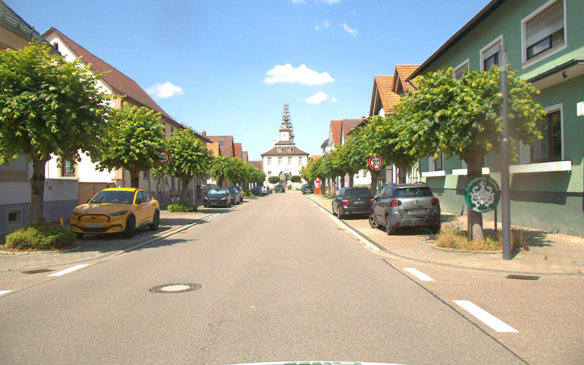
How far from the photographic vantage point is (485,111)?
429 inches

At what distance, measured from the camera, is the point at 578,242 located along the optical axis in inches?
492

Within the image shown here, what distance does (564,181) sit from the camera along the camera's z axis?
14026 millimetres

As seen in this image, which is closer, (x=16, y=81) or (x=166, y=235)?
(x=16, y=81)

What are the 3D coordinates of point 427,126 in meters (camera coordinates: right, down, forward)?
(3.20, -1.24, 12.03)

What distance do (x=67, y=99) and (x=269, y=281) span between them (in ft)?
26.5

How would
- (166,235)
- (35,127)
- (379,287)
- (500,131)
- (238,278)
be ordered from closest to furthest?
(379,287)
(238,278)
(500,131)
(35,127)
(166,235)

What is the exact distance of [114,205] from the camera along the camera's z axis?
16322 millimetres

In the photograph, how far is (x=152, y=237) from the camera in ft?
55.1

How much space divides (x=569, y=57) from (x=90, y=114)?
43.6 ft

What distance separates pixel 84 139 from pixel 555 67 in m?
13.6

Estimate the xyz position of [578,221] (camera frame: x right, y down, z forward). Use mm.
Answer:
(7729, 1090, 13447)

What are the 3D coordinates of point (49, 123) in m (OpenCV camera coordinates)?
(-5.80, -1.26, 11.53)

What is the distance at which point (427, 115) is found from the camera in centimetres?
1235

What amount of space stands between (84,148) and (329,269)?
27.0 ft

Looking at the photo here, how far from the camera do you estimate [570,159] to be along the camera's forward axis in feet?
45.0

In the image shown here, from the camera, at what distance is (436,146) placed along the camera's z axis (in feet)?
40.5

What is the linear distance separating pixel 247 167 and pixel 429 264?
63749mm

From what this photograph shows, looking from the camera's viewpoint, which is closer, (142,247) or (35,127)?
(35,127)

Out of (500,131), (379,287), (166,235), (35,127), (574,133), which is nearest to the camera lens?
(379,287)

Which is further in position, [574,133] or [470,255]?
[574,133]

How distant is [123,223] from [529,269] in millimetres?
11816

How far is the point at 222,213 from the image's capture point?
31414mm
